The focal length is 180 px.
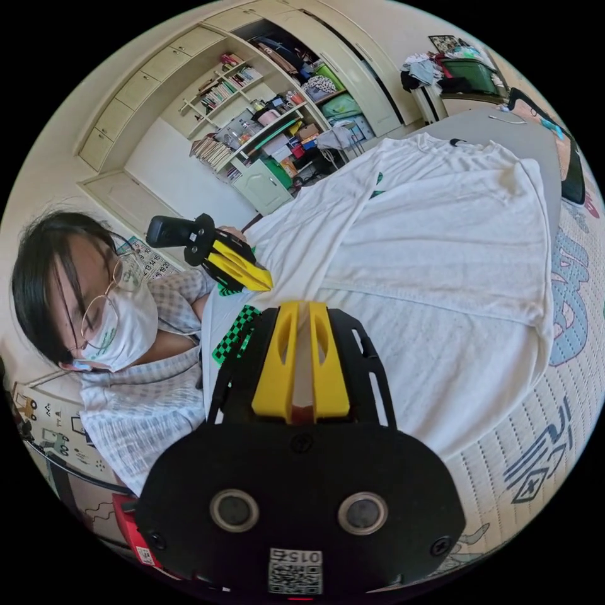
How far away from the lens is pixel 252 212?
7.942 ft

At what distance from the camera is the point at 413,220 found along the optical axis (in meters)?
0.177

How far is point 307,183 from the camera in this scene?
215.5 centimetres

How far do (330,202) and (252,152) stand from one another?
6.265 feet

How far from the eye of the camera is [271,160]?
172.3 cm

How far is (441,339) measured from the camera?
109 mm

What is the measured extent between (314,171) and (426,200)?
2562 millimetres

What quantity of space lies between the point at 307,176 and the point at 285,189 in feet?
2.154

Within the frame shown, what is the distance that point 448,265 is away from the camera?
13.0 centimetres

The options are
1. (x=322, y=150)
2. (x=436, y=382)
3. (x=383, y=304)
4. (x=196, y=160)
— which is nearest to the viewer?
(x=436, y=382)

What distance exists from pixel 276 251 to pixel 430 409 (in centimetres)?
29.7

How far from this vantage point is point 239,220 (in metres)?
2.460

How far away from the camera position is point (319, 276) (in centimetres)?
20.5

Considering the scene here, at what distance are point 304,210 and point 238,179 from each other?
1835 millimetres

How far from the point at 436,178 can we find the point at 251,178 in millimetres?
2026

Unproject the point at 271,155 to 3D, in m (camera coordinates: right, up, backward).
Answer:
(-0.359, 1.789, -1.648)

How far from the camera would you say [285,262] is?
25.8 centimetres

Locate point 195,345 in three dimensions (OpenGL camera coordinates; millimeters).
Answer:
(-255, -94, -373)

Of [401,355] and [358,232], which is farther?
[358,232]

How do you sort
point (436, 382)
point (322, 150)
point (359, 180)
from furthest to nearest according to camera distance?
point (322, 150), point (359, 180), point (436, 382)

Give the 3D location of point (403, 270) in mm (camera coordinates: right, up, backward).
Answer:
(100, 36, -157)

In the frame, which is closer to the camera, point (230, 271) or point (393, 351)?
point (393, 351)

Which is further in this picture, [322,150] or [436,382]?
[322,150]
